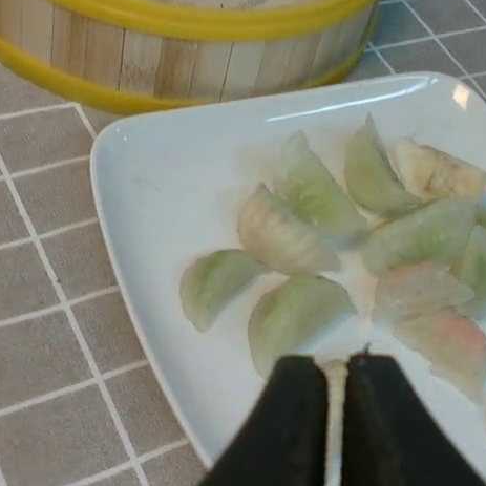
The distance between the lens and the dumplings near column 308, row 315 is 405 millimetres.
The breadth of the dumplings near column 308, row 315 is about 29 millimetres.
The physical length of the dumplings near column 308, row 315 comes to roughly 48 millimetres.
